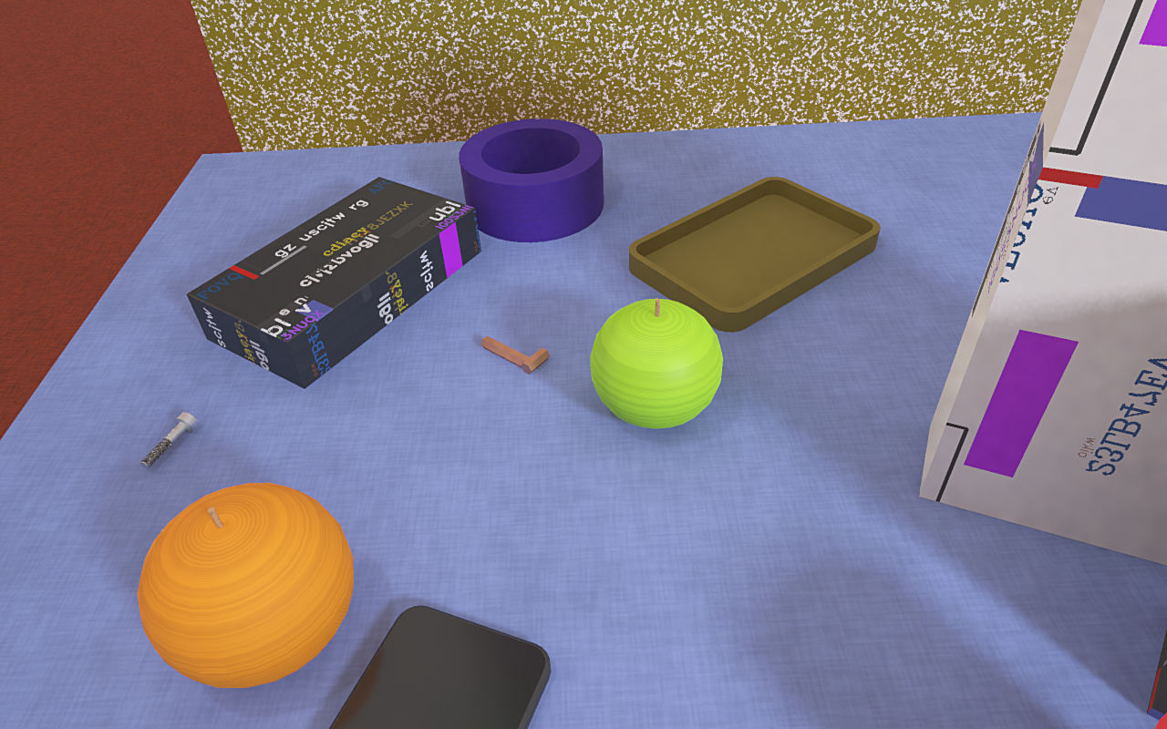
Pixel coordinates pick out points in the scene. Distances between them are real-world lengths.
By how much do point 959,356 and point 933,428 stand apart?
5.2 centimetres

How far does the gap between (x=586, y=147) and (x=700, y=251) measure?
0.399 feet

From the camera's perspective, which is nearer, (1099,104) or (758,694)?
(1099,104)

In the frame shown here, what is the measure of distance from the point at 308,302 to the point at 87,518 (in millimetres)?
166

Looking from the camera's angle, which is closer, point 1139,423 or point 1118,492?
point 1139,423

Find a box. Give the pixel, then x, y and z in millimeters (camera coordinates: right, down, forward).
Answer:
(336, 279), at (-156, -54, 506)

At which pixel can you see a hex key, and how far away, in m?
[516,355], 0.491 m

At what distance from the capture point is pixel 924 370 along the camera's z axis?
477mm

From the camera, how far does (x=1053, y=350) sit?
0.33 metres

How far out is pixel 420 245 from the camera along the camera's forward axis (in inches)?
20.94

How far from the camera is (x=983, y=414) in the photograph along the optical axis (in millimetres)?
360

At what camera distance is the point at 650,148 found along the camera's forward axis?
2.319 ft

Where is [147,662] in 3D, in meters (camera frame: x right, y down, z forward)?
(-0.194, 0.133, 0.355)

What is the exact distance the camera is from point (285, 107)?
2.692 feet

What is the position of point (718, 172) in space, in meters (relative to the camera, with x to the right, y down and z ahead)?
(0.114, -0.161, 0.668)

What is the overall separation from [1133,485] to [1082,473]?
2.0 cm

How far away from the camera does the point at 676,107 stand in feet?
2.73

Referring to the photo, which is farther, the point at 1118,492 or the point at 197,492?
the point at 197,492

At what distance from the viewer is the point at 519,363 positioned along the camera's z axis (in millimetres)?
489
